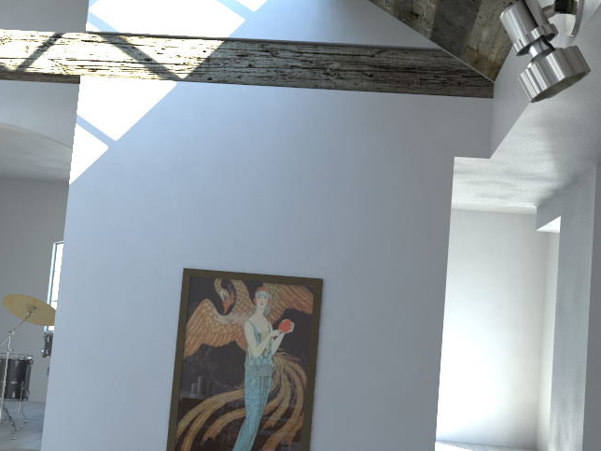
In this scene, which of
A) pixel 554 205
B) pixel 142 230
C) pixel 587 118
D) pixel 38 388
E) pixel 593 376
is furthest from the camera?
pixel 38 388

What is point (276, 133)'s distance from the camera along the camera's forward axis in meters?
4.40

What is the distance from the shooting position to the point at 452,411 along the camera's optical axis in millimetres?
10382

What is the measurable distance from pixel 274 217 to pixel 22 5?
9.56 ft

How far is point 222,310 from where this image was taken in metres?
4.31

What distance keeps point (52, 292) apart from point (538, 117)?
29.3 ft

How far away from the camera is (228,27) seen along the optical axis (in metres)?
4.49

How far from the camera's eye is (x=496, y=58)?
13.2 feet

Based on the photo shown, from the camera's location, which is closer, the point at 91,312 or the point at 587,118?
the point at 587,118

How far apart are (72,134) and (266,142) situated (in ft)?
6.66

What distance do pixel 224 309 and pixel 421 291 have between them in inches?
40.3

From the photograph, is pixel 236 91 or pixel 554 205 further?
pixel 554 205

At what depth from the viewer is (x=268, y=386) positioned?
167 inches

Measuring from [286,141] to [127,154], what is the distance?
0.86m

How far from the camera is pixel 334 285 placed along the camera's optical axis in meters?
4.27

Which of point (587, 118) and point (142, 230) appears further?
point (142, 230)

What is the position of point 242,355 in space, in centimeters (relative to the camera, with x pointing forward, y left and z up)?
(427, 30, -67)

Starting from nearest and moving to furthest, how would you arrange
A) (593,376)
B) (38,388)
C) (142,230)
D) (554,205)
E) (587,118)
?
1. (587,118)
2. (593,376)
3. (142,230)
4. (554,205)
5. (38,388)

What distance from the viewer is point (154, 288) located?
4.35 metres

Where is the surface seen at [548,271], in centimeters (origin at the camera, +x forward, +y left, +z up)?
(1030, -308, -57)

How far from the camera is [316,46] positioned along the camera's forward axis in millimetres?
4475

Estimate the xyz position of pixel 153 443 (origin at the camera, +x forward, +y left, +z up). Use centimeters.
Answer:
(426, 76, -113)

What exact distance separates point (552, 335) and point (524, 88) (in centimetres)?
784
